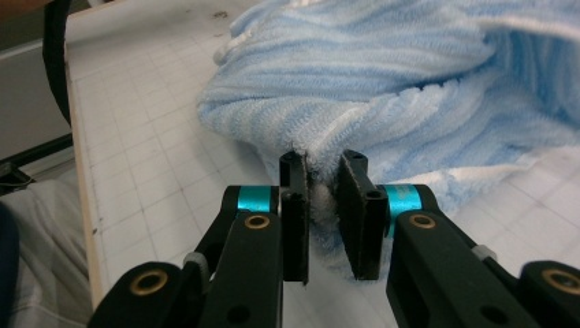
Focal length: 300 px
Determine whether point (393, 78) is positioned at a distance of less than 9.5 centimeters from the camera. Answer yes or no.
No.
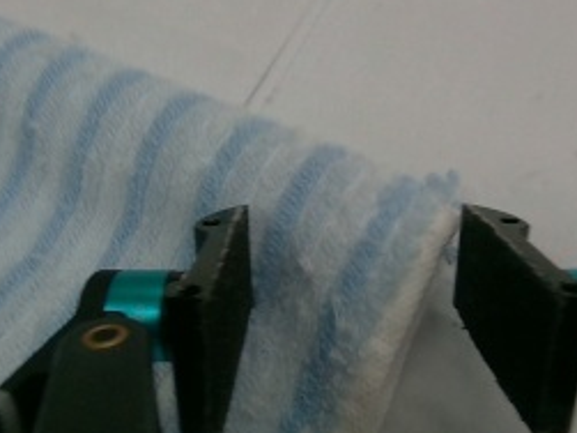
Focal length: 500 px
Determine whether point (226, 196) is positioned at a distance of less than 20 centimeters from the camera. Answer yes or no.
Yes.
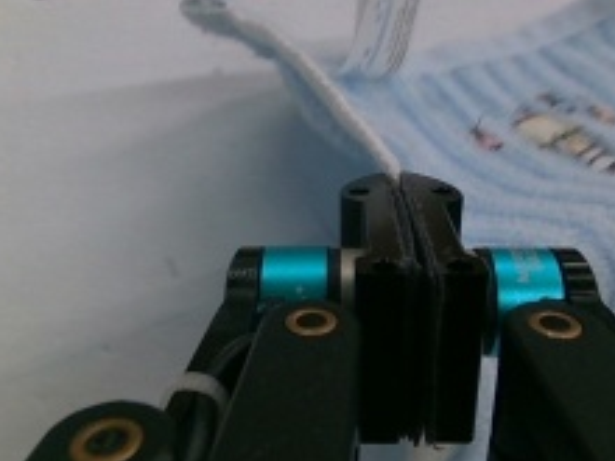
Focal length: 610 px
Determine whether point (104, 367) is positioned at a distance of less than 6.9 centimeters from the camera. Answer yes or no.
No.
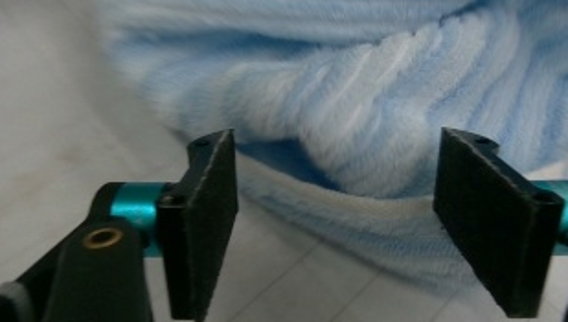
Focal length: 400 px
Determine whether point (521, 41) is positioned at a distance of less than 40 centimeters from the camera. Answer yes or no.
Yes.
